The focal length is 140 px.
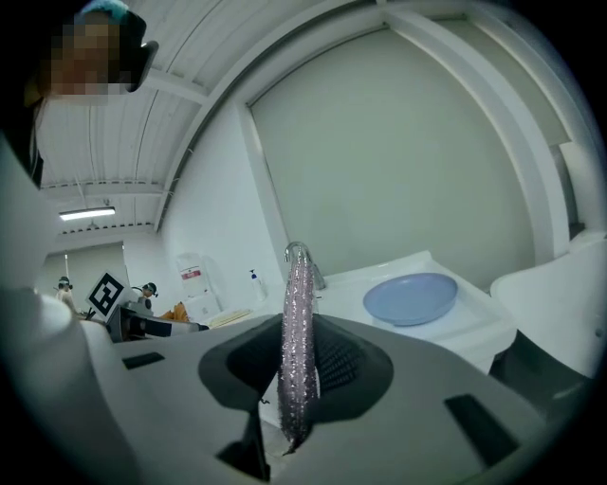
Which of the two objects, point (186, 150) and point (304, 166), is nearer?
point (304, 166)

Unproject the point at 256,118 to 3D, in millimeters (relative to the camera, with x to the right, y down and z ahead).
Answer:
(-394, -1149, 1033)

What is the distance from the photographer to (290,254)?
61.1 cm

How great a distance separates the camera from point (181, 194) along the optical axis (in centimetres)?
168.9

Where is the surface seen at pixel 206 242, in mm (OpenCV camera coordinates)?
(-979, -6, 1344)

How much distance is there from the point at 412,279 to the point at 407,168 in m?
0.586

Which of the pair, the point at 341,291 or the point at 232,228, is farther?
the point at 232,228

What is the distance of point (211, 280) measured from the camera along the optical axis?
4.567 ft

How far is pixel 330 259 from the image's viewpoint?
2.819 ft

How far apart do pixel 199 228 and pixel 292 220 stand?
3.799ft

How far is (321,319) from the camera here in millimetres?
88

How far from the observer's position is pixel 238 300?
45.38 inches

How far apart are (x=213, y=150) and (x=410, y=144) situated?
63.18 inches

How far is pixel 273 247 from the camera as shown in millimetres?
875

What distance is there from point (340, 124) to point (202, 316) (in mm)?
1948

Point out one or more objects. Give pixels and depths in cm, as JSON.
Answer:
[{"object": "plate", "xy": [411, 296], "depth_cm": 32.3}, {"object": "scrubber", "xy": [299, 341], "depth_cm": 8.1}]

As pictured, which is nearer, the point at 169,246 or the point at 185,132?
the point at 185,132

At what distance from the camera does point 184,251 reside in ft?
5.842
